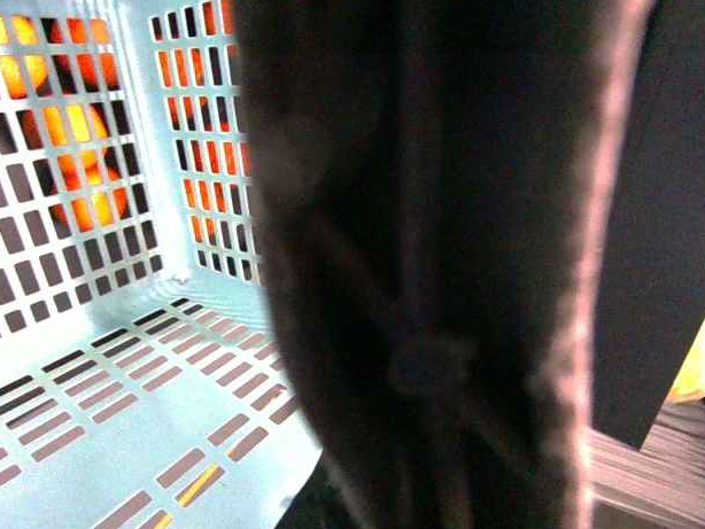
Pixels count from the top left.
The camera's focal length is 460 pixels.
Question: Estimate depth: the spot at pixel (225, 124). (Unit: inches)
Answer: Somewhere near 11.7in.

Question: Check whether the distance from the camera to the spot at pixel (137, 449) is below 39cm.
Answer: yep

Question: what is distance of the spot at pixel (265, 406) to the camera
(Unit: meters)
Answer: I'd say 0.250m.

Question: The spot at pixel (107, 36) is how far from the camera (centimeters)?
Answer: It's about 28.4cm away.

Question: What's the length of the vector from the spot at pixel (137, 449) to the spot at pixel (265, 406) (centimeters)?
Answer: Roughly 6.7cm.

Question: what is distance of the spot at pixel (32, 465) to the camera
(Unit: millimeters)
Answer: Depth: 218mm.

